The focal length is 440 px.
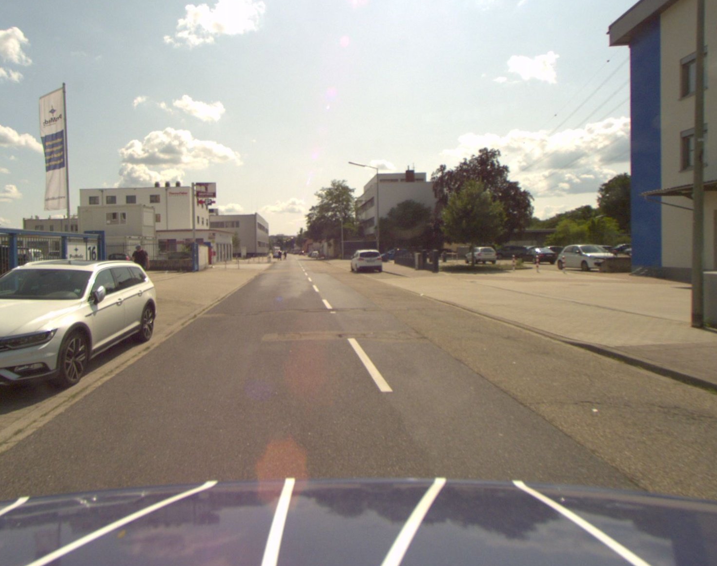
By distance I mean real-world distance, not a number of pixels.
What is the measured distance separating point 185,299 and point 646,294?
14.4 metres

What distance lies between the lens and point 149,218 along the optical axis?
1404 inches

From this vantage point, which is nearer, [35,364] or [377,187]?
[35,364]

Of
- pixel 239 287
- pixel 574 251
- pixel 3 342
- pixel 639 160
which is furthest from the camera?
pixel 574 251

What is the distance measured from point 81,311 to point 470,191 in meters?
27.6

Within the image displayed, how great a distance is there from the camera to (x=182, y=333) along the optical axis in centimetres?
915

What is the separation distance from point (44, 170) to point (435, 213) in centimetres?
5985

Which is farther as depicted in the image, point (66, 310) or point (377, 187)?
point (377, 187)

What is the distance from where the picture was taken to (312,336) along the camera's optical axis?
844 centimetres

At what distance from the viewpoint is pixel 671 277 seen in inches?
800

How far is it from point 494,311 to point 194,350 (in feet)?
24.8

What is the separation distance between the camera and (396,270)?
2884cm

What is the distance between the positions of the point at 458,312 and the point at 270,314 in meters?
4.72

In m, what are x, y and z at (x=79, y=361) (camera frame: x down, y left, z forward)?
(1.00, 3.53, 5.18)

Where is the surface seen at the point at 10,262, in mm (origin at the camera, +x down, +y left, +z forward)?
(-472, 8476, 9582)

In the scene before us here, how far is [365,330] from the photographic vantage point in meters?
8.68

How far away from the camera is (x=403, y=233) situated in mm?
70537

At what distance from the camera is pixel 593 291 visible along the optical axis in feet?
51.1

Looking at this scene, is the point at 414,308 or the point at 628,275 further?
the point at 628,275

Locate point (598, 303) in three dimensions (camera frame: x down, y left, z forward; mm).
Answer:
(478, -5945, 12514)

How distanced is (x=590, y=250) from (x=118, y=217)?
3606cm

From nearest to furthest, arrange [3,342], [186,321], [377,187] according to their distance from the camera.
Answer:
1. [3,342]
2. [186,321]
3. [377,187]

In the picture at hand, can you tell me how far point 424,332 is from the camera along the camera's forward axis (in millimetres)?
8629
